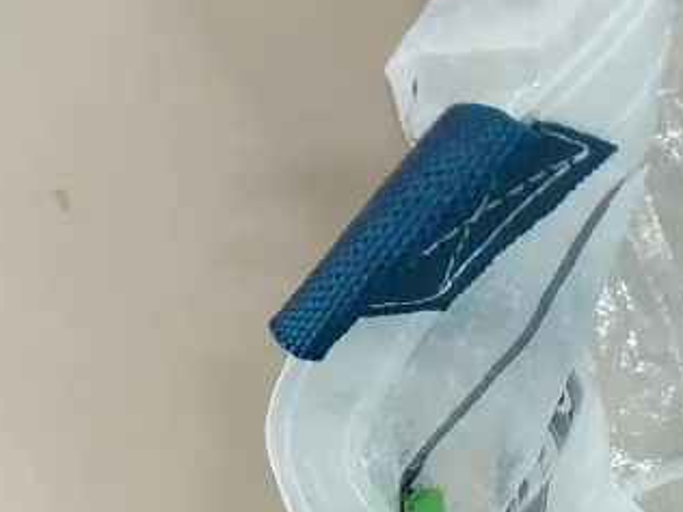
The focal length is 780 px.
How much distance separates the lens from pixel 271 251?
0.374 m

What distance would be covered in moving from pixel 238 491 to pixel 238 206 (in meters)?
0.144

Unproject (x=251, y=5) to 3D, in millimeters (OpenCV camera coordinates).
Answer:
(-45, -121, 366)

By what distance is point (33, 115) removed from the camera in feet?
1.268

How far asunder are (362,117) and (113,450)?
0.698 feet

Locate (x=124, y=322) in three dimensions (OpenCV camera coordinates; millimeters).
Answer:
(-111, 32, 389)

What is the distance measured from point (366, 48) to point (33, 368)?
0.237 meters

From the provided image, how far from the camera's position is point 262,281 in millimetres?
376

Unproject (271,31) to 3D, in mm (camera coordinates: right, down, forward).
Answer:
(-35, -108, 366)

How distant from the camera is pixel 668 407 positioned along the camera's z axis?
348 millimetres

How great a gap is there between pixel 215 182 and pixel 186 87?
0.049 metres

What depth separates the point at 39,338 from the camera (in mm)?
396

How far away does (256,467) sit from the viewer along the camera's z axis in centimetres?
38.6

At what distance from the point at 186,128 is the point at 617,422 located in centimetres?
25.1

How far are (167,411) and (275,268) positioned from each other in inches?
3.68

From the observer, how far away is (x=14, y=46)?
385 millimetres

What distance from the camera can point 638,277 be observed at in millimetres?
348

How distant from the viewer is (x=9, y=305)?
397mm
